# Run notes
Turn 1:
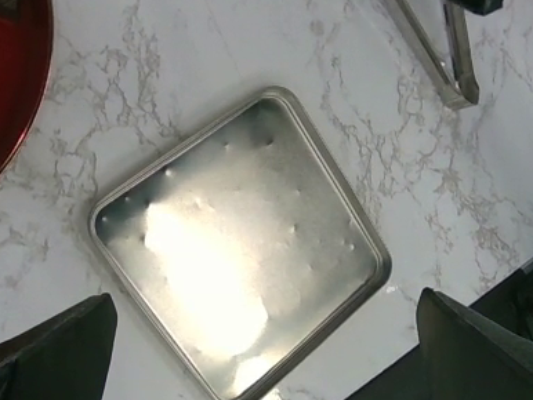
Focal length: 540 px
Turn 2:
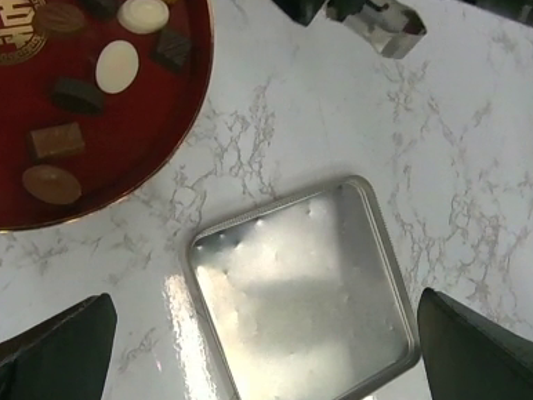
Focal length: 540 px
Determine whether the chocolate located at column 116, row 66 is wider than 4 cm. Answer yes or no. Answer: No
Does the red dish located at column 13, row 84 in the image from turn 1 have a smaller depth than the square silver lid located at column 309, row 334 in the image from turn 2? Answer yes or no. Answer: Yes
